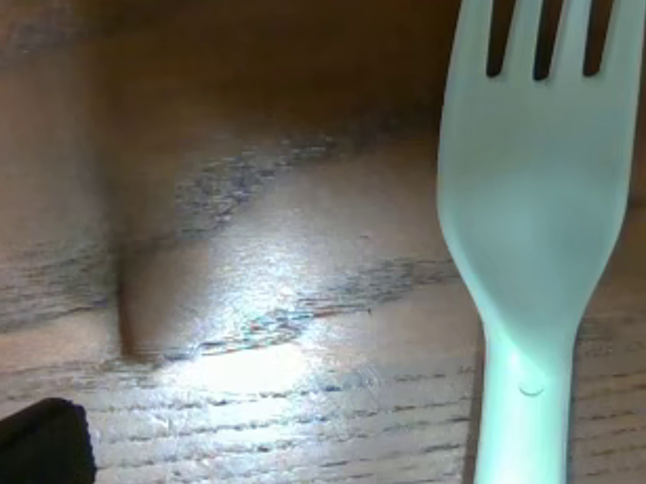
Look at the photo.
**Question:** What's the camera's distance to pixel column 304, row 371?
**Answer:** 11 centimetres.

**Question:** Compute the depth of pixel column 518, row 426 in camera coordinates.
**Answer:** 11 centimetres.

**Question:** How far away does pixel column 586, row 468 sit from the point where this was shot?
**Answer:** 11 centimetres.

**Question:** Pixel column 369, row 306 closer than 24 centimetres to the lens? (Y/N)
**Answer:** Y.

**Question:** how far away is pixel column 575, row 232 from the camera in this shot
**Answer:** 9 centimetres.

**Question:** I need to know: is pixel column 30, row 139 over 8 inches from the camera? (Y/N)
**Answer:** N.

